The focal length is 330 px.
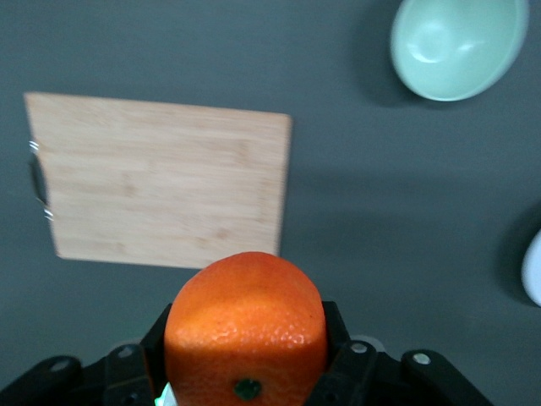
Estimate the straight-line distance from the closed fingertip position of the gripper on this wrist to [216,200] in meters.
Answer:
0.313

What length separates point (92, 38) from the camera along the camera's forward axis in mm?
390

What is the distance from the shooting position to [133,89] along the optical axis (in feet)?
1.355

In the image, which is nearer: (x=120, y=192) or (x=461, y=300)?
(x=120, y=192)

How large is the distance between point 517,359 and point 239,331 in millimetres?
711

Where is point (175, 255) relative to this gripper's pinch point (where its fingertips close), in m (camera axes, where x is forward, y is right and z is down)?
(0.332, -0.138, 0.012)

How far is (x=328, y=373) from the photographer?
0.304 feet

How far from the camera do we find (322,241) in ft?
1.642

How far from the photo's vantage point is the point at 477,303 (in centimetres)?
54.8

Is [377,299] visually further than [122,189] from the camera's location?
Yes

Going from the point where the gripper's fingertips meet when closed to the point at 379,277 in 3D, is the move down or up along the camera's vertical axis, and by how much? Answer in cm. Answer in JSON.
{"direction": "down", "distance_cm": 5.3}

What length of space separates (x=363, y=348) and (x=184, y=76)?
391mm

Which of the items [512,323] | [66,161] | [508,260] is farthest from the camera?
[512,323]

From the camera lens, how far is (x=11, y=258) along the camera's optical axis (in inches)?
19.91

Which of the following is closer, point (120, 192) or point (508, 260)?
point (120, 192)

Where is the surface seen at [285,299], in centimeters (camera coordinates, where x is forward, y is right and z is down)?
(11.6, 0.4, 3.3)

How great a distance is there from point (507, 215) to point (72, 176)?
2.070 ft

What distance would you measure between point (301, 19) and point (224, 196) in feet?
0.794

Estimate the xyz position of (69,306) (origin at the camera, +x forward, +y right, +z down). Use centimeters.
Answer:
(54.2, -34.0, 16.7)

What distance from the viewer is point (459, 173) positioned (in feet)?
1.513

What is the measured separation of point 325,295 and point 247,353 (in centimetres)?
45.5

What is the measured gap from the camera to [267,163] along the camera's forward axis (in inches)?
17.37

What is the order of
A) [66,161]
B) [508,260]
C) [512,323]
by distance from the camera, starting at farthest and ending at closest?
[512,323] > [508,260] > [66,161]

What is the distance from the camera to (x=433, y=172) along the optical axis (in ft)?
1.510

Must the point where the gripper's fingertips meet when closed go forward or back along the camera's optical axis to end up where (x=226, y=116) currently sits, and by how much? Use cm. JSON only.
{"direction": "forward", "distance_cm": 25.3}

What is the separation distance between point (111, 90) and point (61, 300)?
1.178 feet

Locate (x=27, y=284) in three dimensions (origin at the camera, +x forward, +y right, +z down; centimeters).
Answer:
(52.5, -39.7, 12.6)
